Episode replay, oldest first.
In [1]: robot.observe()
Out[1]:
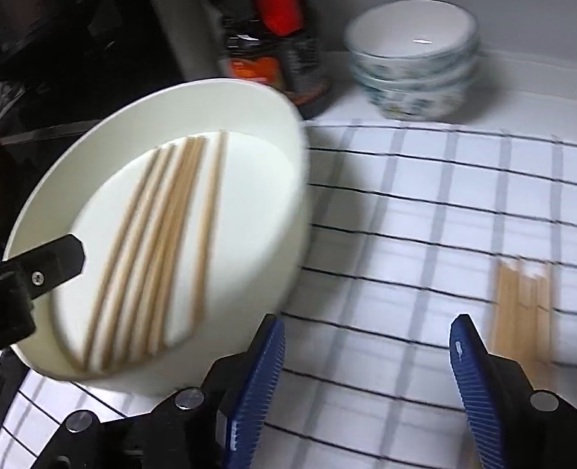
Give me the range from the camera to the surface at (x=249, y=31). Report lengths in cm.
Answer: 33.6
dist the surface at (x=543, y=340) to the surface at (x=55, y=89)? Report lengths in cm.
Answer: 71.8
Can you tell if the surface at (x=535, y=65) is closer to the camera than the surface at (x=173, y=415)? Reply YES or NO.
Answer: NO
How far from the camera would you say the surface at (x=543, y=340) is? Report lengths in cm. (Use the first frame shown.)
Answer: 20.6
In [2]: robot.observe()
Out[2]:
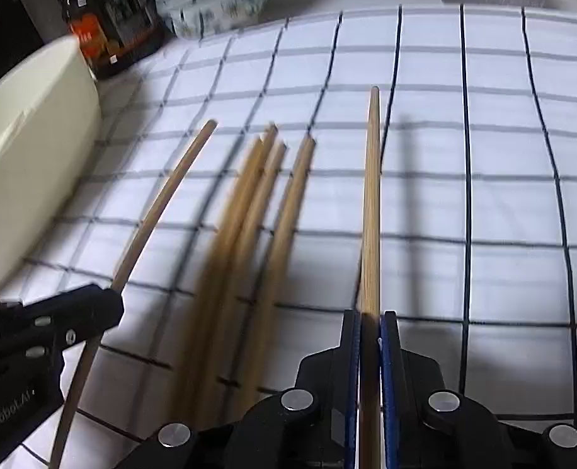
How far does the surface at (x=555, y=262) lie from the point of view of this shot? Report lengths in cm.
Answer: 14.3
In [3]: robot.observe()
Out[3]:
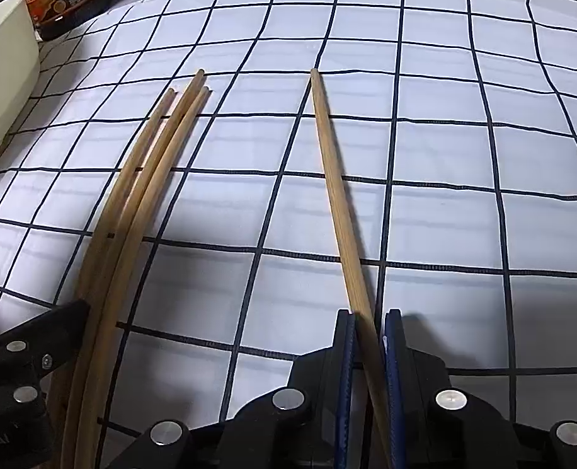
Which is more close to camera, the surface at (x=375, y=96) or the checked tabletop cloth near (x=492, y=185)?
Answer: checked tabletop cloth near (x=492, y=185)
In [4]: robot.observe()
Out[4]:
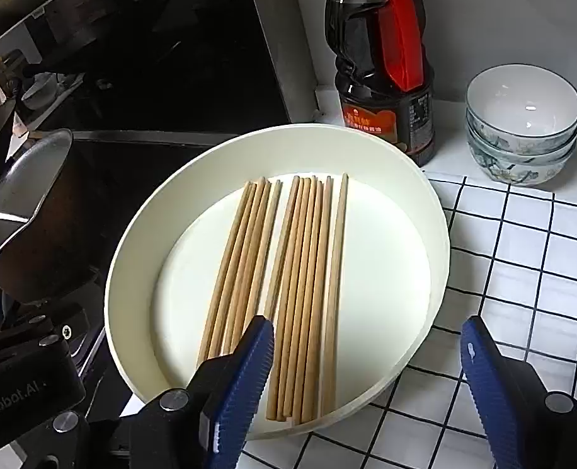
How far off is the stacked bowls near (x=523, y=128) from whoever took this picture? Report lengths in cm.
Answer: 29.7
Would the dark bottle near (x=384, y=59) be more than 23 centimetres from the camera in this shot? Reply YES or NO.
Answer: YES
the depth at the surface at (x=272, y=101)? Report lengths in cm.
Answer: 45.1
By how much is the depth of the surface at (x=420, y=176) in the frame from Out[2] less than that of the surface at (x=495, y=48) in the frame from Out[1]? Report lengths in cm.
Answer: 15.5
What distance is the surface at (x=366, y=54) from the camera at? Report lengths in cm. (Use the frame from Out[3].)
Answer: 21.6
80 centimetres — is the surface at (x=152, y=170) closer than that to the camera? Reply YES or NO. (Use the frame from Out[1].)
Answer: YES
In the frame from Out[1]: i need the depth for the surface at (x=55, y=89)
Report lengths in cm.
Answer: 53.0
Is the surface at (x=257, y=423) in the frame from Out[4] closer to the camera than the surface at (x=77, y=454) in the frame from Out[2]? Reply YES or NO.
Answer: NO
